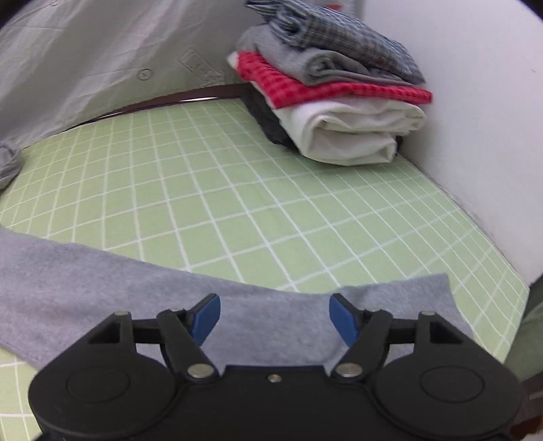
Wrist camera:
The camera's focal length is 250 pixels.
Operator: Distance of the mat @ column 237, row 210 from the lens, in centimetres? No need to be exact. Digits only.
Robot: 26
Operator: Depth reading at the spot at pixel column 378, row 113, in centimetres? No need to be exact. Digits only.
Robot: 30
Operator: How far does the spot at pixel column 413, row 273 lie from the point of view of this shot, in centimetres? No need to be exact. Digits only.
Robot: 24
Operator: How far does the spot at pixel column 168, row 96 sit from the mat @ column 237, row 210, in centimetres? No need to be exact. Digits only.
Robot: 38
Operator: What is the distance between the camera and the spot at pixel column 100, row 115, in centimetres? No need to be exact. Digits only.
Robot: 39
